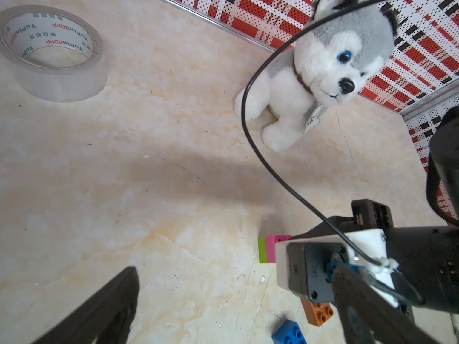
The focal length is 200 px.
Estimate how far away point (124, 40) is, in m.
0.320
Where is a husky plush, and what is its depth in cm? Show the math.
Position in the image: (316, 76)
Edges: (298, 40), (347, 101)
Apparent span = sqrt((347 - 298)^2 + (101 - 40)^2) = 78 px
Physical span: about 9.7 cm
Distance from the camera = focal length * physical span / apparent span = 200 * 9.7 / 78 = 24.9 cm
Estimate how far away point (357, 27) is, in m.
0.222
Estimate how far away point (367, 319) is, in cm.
7.0
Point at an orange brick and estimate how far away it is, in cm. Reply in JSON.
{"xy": [318, 312], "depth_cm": 27.2}
